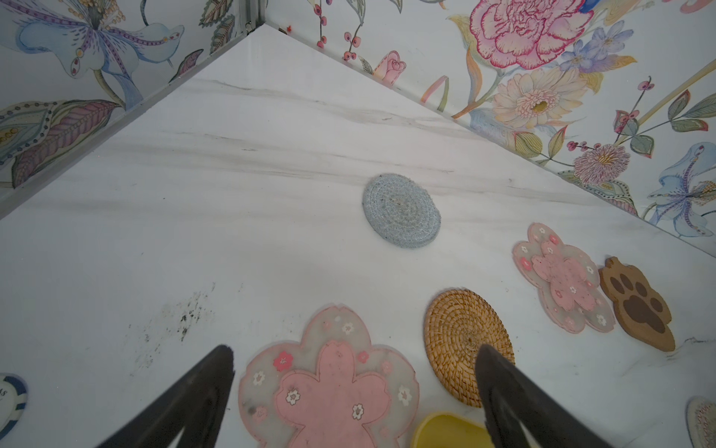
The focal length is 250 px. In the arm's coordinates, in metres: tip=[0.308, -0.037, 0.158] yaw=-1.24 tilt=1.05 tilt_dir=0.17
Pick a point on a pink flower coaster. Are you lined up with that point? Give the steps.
Pink flower coaster: pixel (329, 391)
Where the gripper would land if it went straight down: (305, 378)
Error right in the image ~ 0.021 m
Error up in the image ~ -0.008 m
Image right, in the arm's axes = (cos(yaw), sin(yaw)) = (cos(-1.24), sin(-1.24)) = (0.325, -0.946)
Image up, in the arm's axes = (-sin(yaw), cos(yaw)) = (0.946, 0.325)
Move = error right * image right + error up * image up = 0.021 * (0.325, -0.946) + (-0.008) * (0.946, 0.325) = (-0.001, -0.022) m
New position = tip + move = (0.308, -0.037) + (-0.001, -0.022) = (0.307, -0.059) m
Distance to move = sqrt((-0.001)**2 + (-0.022)**2) = 0.022 m
Lined up (within 0.02 m)? 0.022 >= 0.02, so no
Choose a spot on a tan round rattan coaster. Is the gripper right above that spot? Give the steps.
Tan round rattan coaster: pixel (463, 324)
Where the gripper would land if it went straight down: (305, 378)
Error right in the image ~ 0.170 m
Error up in the image ~ 0.047 m
Image right, in the arm's axes = (cos(yaw), sin(yaw)) = (cos(-1.24), sin(-1.24)) = (0.325, -0.946)
Image up, in the arm's axes = (-sin(yaw), cos(yaw)) = (0.946, 0.325)
Move = error right * image right + error up * image up = 0.170 * (0.325, -0.946) + 0.047 * (0.946, 0.325) = (0.100, -0.146) m
New position = tip + move = (0.308, -0.037) + (0.100, -0.146) = (0.408, -0.183) m
Distance to move = sqrt(0.100**2 + (-0.146)**2) = 0.177 m
Lined up (within 0.02 m)? 0.177 >= 0.02, so no
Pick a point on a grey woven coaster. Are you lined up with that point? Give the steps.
Grey woven coaster: pixel (399, 207)
Where the gripper would land if it went straight down: (305, 378)
Error right in the image ~ 0.107 m
Error up in the image ~ 0.183 m
Image right, in the arm's axes = (cos(yaw), sin(yaw)) = (cos(-1.24), sin(-1.24)) = (0.325, -0.946)
Image up, in the arm's axes = (-sin(yaw), cos(yaw)) = (0.946, 0.325)
Move = error right * image right + error up * image up = 0.107 * (0.325, -0.946) + 0.183 * (0.946, 0.325) = (0.208, -0.042) m
New position = tip + move = (0.308, -0.037) + (0.208, -0.042) = (0.516, -0.079) m
Distance to move = sqrt(0.208**2 + (-0.042)**2) = 0.212 m
Lined up (within 0.02 m)? 0.212 >= 0.02, so no
